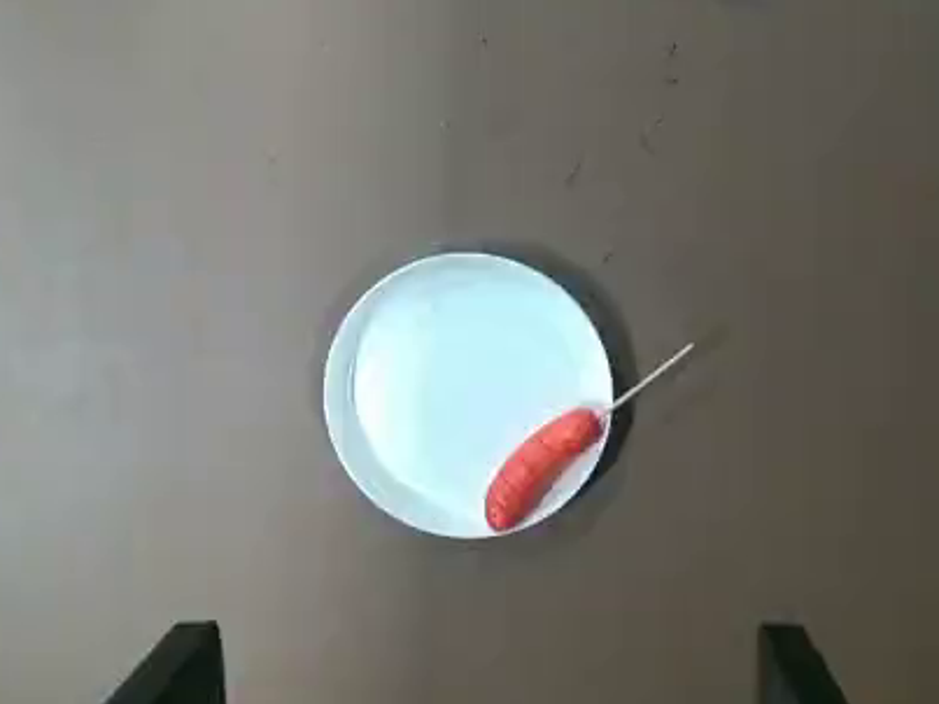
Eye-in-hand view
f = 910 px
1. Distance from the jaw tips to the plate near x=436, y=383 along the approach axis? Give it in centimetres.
43.0 cm
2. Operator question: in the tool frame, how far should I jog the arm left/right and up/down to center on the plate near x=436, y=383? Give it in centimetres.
6.4 cm to the left, 3.9 cm down
